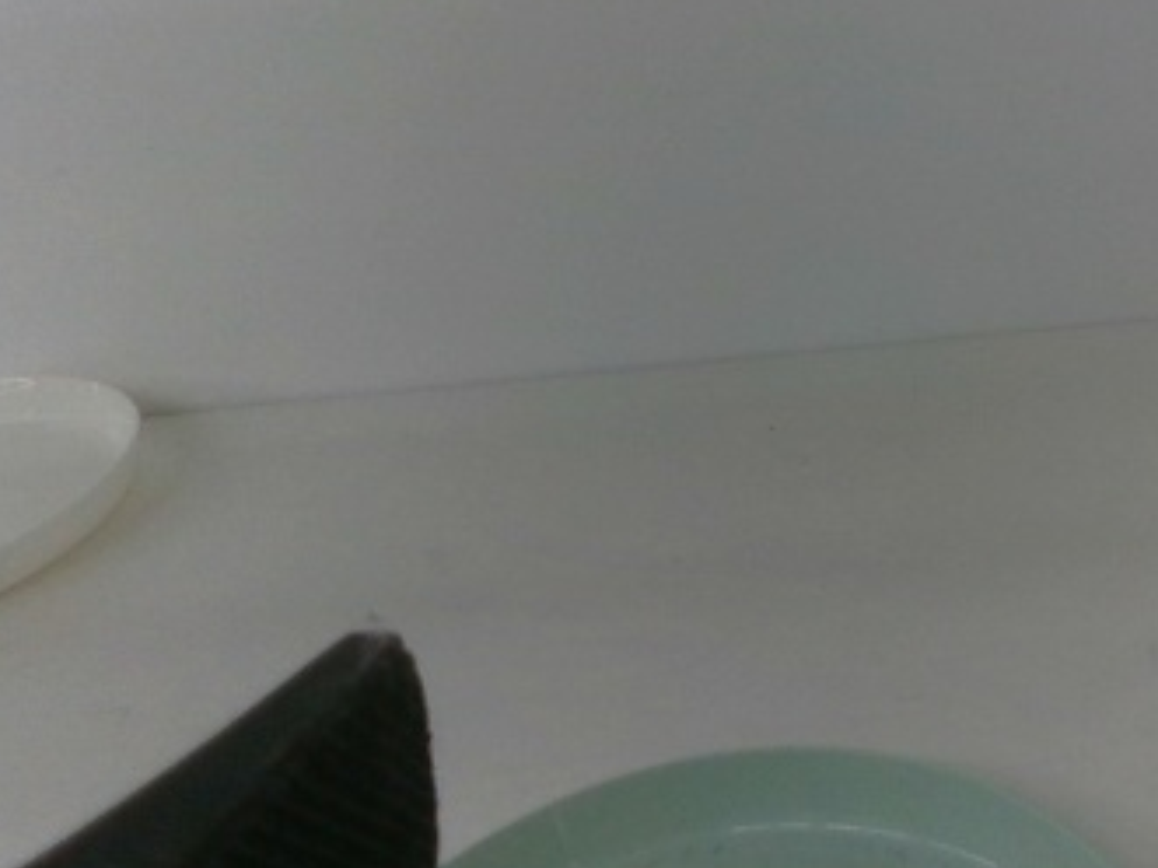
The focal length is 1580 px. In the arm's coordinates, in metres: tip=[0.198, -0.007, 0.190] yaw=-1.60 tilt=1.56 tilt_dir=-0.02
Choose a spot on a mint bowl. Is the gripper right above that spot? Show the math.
Mint bowl: pixel (795, 859)
Going straight down, the gripper lands: below the image
Error right in the image ~ -0.037 m
Error up in the image ~ 0.213 m
Image right, in the arm's axes = (cos(yaw), sin(yaw)) = (cos(-1.60), sin(-1.60)) = (-0.029, -1.000)
Image up, in the arm's axes = (-sin(yaw), cos(yaw)) = (1.000, -0.029)
Move = error right * image right + error up * image up = -0.037 * (-0.029, -1.000) + 0.213 * (1.000, -0.029) = (0.214, 0.031) m
Target = tip + move = (0.198, -0.007) + (0.214, 0.031) = (0.412, 0.024) m
Distance to move = sqrt(0.214**2 + 0.031**2) = 0.216 m
Lined up (within 0.02 m)? 0.216 >= 0.02, so no
